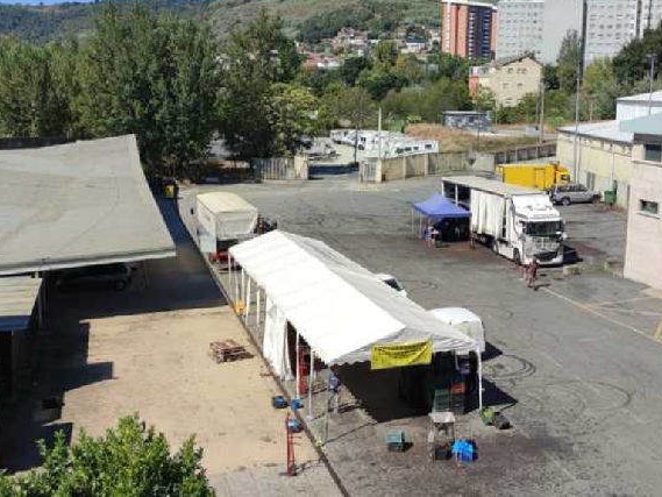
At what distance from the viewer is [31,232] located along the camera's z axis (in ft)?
93.3

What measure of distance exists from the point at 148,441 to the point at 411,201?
45451 mm

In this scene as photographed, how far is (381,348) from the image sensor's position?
17.9m

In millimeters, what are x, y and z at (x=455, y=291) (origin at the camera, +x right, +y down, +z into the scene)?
(4580, 1584, 32000)

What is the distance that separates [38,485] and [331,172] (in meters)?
63.1

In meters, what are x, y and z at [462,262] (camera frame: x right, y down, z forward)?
(5.63, 0.60, 37.27)

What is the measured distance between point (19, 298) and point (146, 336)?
4.29 metres

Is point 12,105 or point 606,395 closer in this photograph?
point 606,395

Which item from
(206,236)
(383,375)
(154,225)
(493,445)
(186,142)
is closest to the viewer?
(493,445)

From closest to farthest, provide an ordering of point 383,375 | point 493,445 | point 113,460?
point 113,460, point 493,445, point 383,375

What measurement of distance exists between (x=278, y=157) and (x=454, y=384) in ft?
161

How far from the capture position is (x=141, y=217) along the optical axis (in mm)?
30009

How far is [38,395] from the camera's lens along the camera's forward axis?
21.4 meters

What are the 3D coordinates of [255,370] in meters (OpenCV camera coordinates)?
(-2.01, 3.25, 23.12)

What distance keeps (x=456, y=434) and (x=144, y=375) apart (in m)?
8.62

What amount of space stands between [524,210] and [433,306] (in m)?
8.75

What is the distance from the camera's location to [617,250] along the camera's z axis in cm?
3958

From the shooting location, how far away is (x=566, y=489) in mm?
16327

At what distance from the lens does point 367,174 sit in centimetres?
6470

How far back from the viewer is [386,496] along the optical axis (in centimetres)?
1600

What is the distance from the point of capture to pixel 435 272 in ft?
116

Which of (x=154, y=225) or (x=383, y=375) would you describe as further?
(x=154, y=225)

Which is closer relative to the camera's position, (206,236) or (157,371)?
(157,371)
